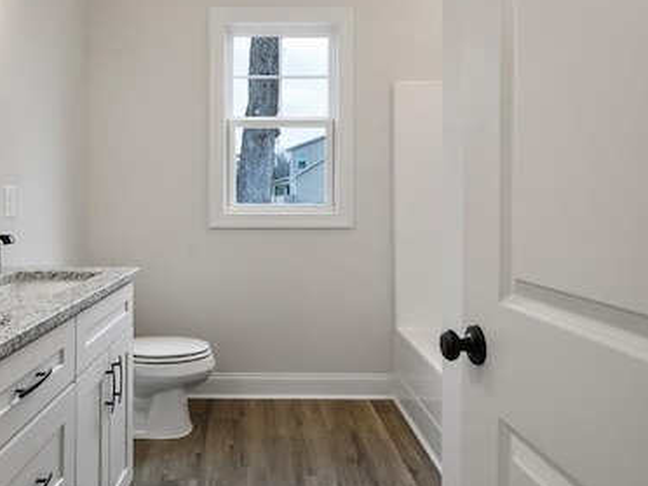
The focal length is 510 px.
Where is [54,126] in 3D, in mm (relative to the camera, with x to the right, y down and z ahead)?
(-1330, -575, 2342)

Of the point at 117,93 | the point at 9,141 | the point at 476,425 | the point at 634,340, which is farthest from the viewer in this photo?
the point at 117,93

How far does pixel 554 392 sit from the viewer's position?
73cm

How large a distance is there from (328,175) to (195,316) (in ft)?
3.75

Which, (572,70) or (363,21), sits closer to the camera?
(572,70)

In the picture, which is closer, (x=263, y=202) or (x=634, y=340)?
(x=634, y=340)

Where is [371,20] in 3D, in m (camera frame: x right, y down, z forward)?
(0.27, -1.29, 2.93)

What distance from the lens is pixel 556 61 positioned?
0.71m

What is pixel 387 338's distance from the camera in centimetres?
308

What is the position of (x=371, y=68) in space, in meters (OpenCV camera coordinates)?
(0.26, -1.02, 2.96)

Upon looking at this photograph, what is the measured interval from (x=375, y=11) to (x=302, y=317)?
6.00 feet

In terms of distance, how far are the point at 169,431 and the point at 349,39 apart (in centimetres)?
231

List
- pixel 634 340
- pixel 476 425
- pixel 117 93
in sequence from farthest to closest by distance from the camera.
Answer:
pixel 117 93 > pixel 476 425 > pixel 634 340

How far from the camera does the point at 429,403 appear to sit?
2.45 m

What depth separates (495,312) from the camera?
87 cm

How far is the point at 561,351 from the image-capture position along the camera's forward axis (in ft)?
2.34

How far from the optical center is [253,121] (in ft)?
9.77

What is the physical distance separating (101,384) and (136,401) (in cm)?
103

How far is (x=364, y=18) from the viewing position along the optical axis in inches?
115

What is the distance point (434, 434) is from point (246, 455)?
2.73 feet

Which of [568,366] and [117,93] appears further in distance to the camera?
[117,93]

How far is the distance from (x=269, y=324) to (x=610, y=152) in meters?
2.52

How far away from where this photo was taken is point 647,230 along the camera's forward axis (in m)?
0.59
